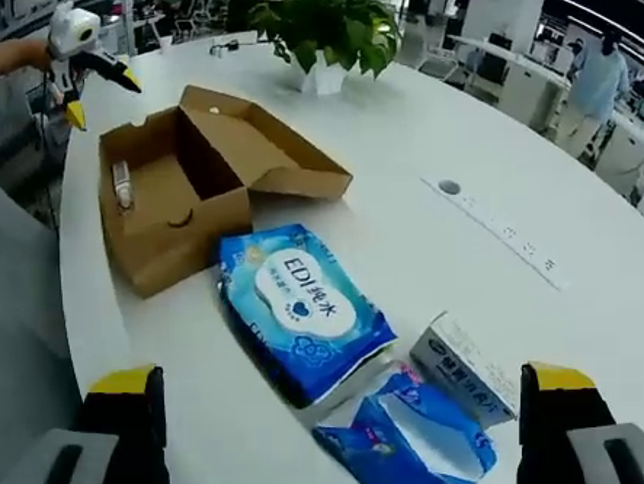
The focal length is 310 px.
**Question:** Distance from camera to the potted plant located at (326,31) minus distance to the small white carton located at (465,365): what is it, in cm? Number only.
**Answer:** 34

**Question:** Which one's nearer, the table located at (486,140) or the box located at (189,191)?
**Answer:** box

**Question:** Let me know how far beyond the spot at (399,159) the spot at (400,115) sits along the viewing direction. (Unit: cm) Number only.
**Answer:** 14

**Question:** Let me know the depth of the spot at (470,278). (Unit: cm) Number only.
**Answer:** 36

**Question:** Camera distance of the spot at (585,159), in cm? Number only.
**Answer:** 193

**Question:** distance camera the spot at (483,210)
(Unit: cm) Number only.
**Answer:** 45

